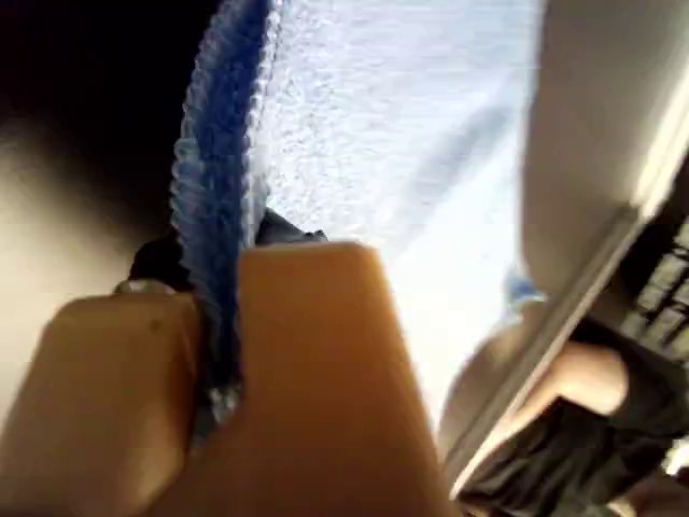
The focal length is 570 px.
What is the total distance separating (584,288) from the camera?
0.661 meters
